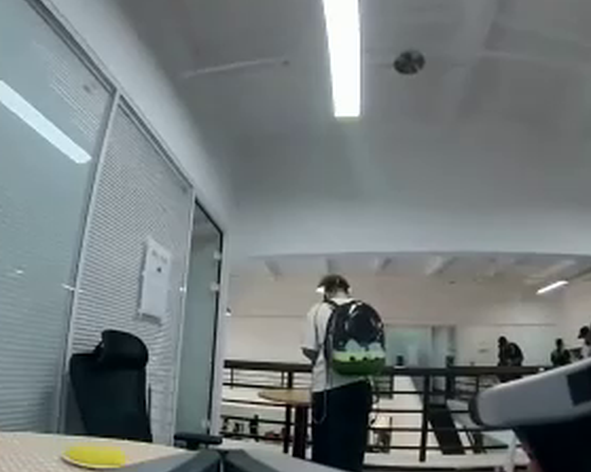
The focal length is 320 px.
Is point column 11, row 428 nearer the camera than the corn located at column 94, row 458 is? no
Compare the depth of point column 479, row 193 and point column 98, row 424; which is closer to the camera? point column 98, row 424
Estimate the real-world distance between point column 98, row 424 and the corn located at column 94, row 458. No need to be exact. 54 centimeters
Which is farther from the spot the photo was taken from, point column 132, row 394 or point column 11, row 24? point column 132, row 394
